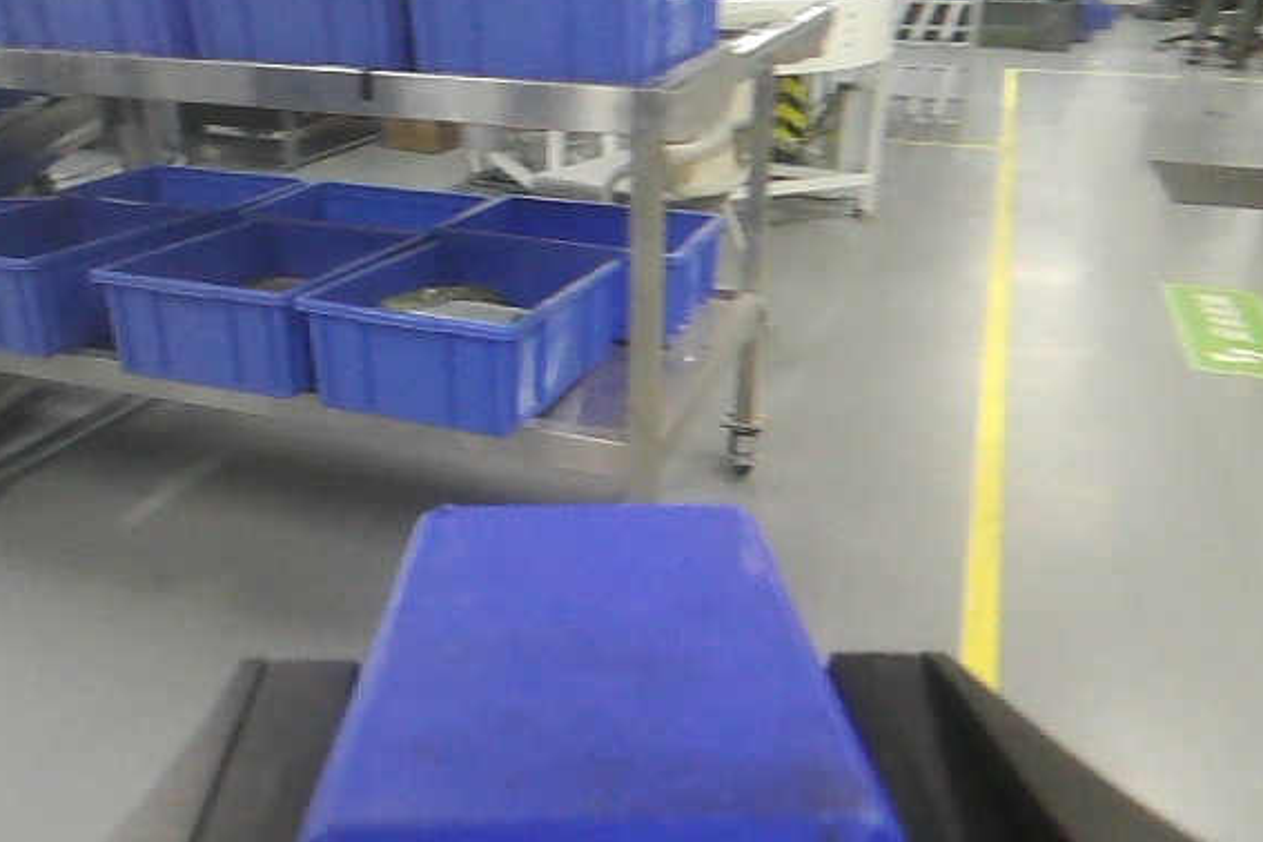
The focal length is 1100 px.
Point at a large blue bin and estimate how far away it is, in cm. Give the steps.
Position in the image: (602, 791)
Opposite edges: (330, 754), (863, 754)
Size in the image = 863 - 330 = 533 px
Actual size ≈ 4.3 cm
Distance from the camera = focal length * actual size / size in the image = 1100 * 4.3 / 533 = 8.9 cm
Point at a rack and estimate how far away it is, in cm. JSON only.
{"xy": [618, 428], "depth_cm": 161.8}
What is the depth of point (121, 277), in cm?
173.7
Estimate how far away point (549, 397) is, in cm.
166.5
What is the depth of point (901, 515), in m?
2.110
